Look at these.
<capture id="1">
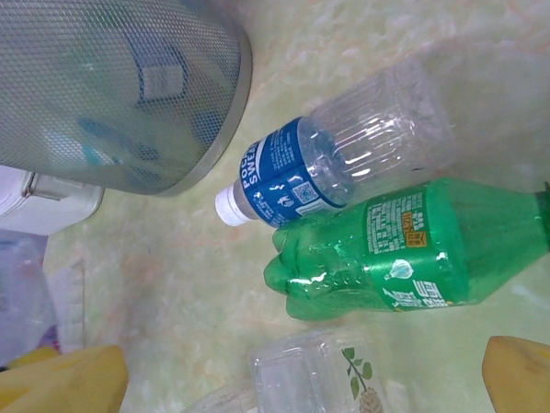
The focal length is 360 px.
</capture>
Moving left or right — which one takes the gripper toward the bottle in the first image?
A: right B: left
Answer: A: right
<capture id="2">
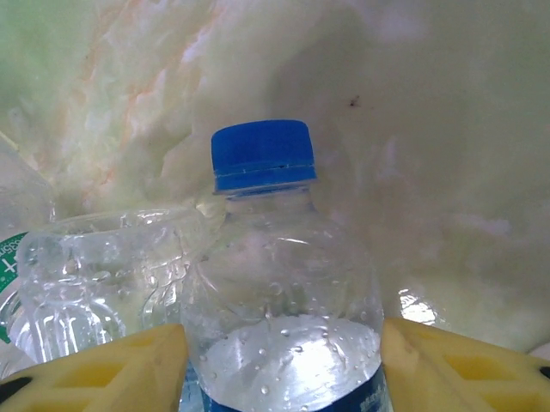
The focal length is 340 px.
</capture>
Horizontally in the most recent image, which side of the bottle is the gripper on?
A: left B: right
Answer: B: right
